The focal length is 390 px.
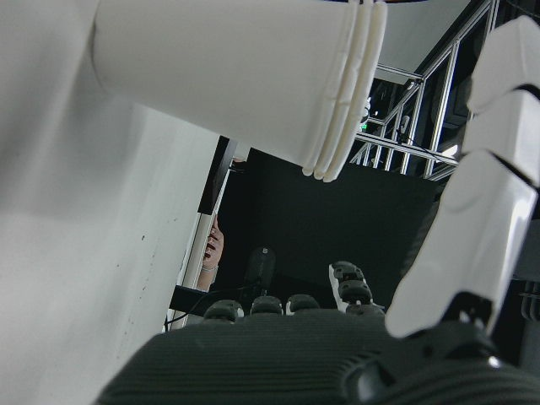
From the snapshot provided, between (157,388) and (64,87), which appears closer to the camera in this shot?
(157,388)

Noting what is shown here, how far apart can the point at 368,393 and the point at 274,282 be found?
1.862 feet

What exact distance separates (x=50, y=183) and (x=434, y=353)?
15.7 centimetres

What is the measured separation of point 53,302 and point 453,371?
0.609ft

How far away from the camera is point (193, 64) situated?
162 millimetres

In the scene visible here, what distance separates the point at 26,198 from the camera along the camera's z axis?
0.495 ft

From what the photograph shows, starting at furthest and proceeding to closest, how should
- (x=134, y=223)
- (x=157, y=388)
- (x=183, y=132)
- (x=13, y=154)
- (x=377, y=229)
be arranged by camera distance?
(x=377, y=229)
(x=183, y=132)
(x=134, y=223)
(x=13, y=154)
(x=157, y=388)

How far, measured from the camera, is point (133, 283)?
304mm

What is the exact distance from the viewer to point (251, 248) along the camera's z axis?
0.64m

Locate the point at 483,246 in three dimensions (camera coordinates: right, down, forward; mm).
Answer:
(42, 8, 77)

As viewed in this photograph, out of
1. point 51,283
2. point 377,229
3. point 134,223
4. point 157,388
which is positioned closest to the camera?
point 157,388

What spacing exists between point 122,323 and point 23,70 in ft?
0.73

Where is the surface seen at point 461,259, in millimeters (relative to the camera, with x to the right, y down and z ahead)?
(38, 11, 79)

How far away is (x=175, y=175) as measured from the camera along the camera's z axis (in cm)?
34.1

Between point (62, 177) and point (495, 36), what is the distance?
0.17m

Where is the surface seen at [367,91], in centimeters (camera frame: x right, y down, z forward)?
(3.8, -4.5, 15.3)

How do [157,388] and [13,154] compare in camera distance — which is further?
[13,154]

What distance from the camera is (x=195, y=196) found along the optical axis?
0.44 m

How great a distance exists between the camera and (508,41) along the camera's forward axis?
0.10 m

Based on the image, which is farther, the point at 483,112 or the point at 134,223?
the point at 134,223

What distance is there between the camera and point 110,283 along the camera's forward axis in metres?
0.26

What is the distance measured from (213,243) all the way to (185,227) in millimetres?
528

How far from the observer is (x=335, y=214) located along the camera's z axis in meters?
0.64
